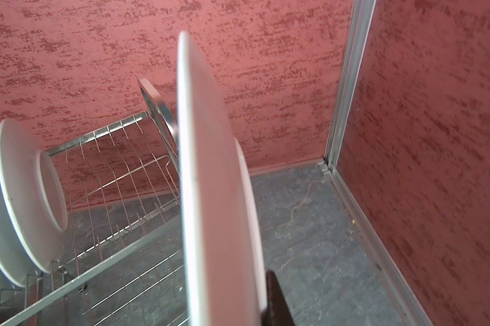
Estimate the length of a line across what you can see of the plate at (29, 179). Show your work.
True size ≈ 15.5 cm
Opposite edges: (10, 118), (52, 260)
Size in pixels = √((52 - 10)² + (260 - 118)²) = 148 px
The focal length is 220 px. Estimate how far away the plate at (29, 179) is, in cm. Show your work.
Distance from the camera = focal length × true size / size in pixels = 220 × 15.5 / 148 = 23.0 cm
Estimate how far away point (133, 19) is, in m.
0.43
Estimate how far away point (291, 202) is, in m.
0.66
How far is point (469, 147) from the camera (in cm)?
33.6
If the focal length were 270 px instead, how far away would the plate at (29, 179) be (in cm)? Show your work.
Distance from the camera = focal length × true size / size in pixels = 270 × 15.5 / 148 = 28.3 cm
